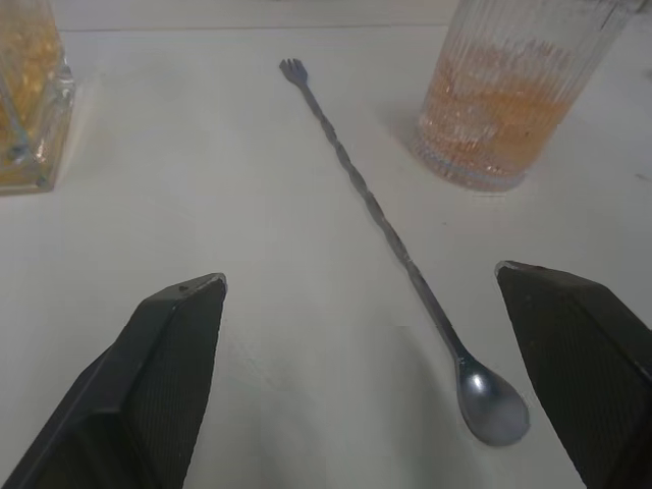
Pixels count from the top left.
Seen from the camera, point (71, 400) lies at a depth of 5.7cm.
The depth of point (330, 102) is 24.7cm.
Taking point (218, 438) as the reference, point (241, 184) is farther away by 7.5cm.
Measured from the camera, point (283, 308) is 14.1cm away.
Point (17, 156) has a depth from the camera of 15.5cm.
